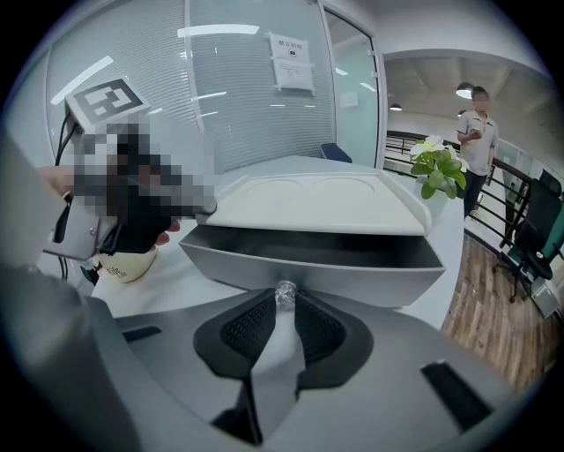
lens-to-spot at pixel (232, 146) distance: 74.5 centimetres
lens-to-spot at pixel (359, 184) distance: 16.4 centimetres
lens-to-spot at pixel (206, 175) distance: 74.0 centimetres
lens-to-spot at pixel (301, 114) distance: 84.6 centimetres
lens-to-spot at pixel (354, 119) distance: 124.4 centimetres
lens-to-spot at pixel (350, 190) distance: 15.3 centimetres
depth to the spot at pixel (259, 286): 12.7 centimetres
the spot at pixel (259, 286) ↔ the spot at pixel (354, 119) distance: 195.1 centimetres
